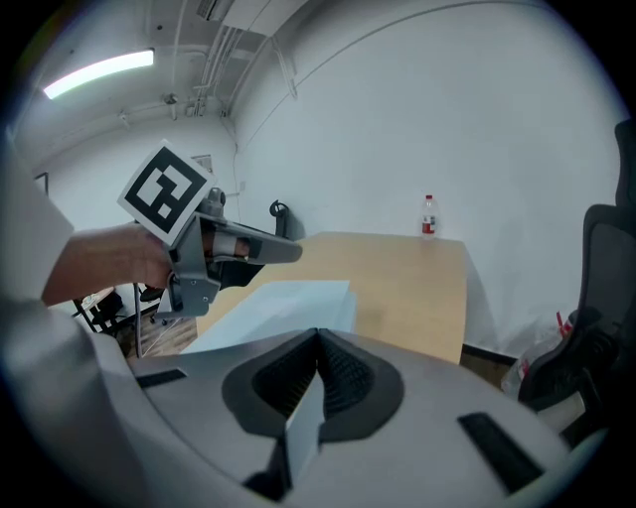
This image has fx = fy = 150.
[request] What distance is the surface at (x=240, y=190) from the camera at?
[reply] approximately 93.9 inches
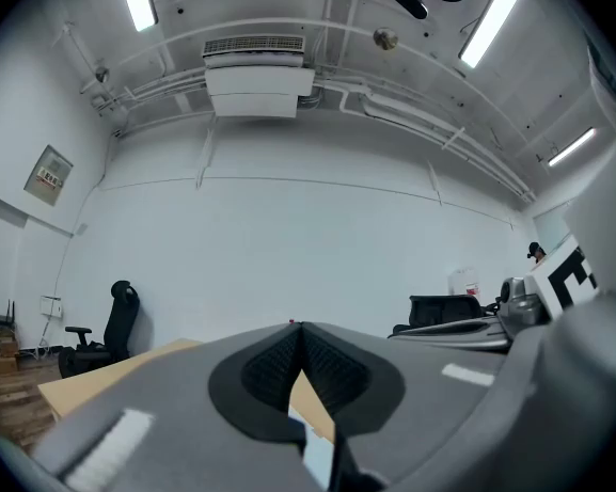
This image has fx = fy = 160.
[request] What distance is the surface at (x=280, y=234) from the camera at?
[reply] approximately 49.8 inches
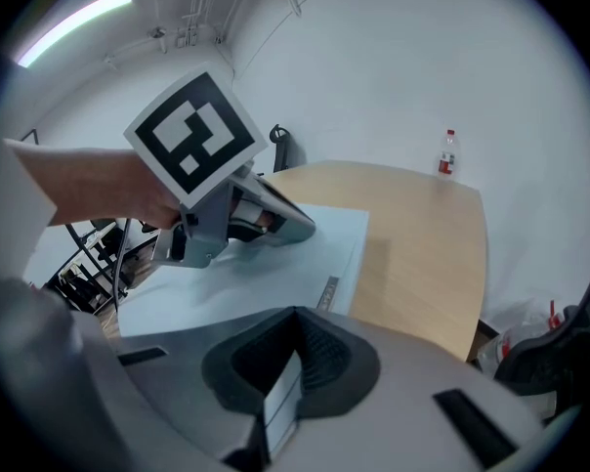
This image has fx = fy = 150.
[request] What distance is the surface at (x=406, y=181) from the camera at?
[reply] approximately 19.4 inches
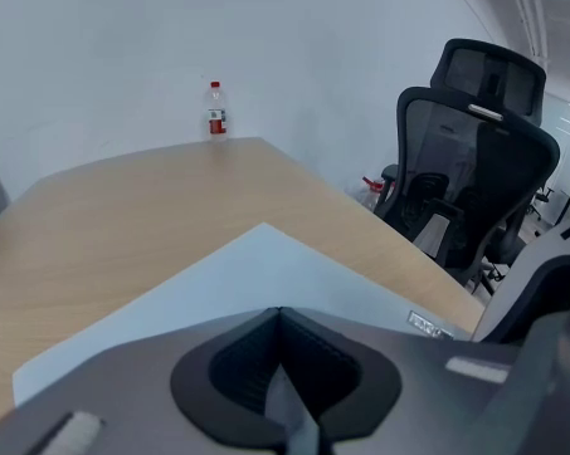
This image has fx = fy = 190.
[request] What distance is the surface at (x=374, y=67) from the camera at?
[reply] approximately 30.3 inches
